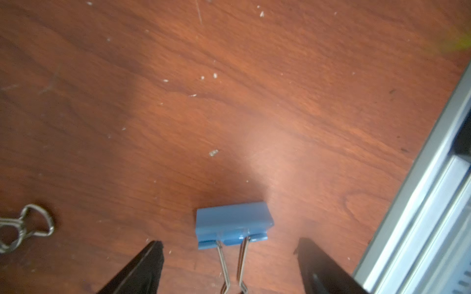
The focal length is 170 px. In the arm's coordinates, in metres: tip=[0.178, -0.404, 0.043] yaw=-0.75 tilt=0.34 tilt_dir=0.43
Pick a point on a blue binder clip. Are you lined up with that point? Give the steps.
Blue binder clip: pixel (233, 221)
Going straight down, the gripper lands at: (229, 225)
Error right in the picture ≈ 0.004 m
Error up in the picture ≈ 0.001 m
Picture right, in the arm's axes = (cos(yaw), sin(yaw)) = (cos(-0.75), sin(-0.75)) = (0.732, -0.682)
Picture up, in the arm's axes = (-sin(yaw), cos(yaw)) = (0.682, 0.732)
Move = error right × picture right + error up × picture up = 0.004 × (0.732, -0.682) + 0.001 × (0.682, 0.732) = (0.004, -0.002) m
New position = tip + move = (0.178, -0.404) + (0.004, -0.002) = (0.182, -0.406) m
Length of the move = √(0.004² + (-0.002)²) = 0.004 m
Lined up (within 0.02 m)? 0.004 < 0.02, so yes
